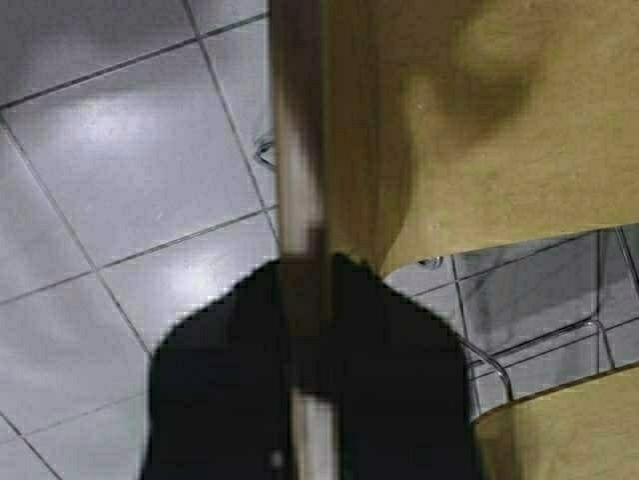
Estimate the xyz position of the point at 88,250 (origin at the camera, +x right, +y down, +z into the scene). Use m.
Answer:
(-0.358, -0.013, 1.020)

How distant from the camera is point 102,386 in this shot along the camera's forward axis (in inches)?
46.17

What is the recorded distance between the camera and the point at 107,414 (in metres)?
1.212

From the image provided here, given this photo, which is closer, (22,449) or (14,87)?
(14,87)

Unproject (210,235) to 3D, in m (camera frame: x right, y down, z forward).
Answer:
(-0.175, -0.037, 1.047)

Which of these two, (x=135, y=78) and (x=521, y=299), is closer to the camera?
(x=135, y=78)

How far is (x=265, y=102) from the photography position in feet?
3.101

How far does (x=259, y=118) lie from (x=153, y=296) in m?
0.353

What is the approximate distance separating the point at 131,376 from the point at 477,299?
638 mm

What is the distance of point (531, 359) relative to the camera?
4.340 ft

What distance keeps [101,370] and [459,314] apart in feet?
2.129

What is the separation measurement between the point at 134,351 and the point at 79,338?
0.308 ft

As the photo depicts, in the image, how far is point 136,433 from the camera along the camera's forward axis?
1.254 m

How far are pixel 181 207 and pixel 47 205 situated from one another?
0.628 feet

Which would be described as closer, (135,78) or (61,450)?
(135,78)

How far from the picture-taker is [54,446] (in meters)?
1.227

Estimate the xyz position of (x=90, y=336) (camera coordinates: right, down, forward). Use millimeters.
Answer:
(-387, 130, 1110)

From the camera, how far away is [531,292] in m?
1.221

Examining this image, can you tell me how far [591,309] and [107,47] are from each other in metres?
0.973

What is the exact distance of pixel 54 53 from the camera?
0.852 m

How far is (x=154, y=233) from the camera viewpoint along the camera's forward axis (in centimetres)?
102.7
